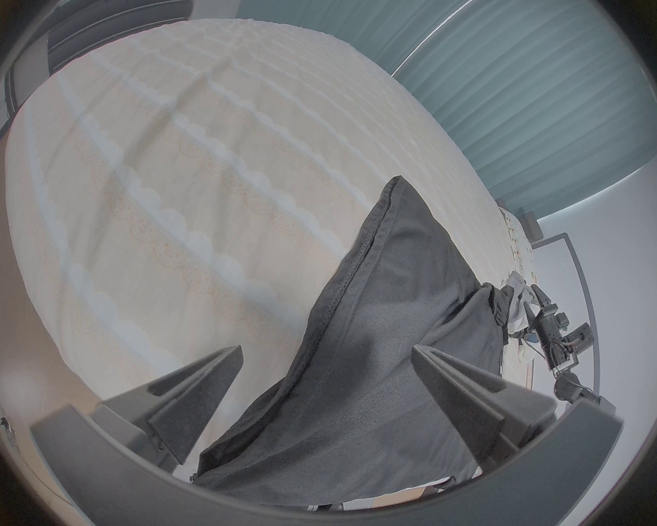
[request] The spot at <332, 403> or the spot at <388, 124>: which one is farther away from the camera?
[reply] The spot at <388, 124>
[request] Could you check which is nearer to the camera, the spot at <198, 196> or the spot at <449, 118>?
[reply] The spot at <198, 196>
[request] How far back from the lens is the spot at <477, 323> in metres? Round it.
[reply] 0.26 m
[request] How much extra distance from the camera does the spot at <385, 239> have compared with the spot at <337, 406> in metres? Round it.
[reply] 0.07 m
[request] What is the distance between the spot at <477, 323> and the spot at <388, 124>, measured point to point in metres? Round it.
[reply] 0.44 m
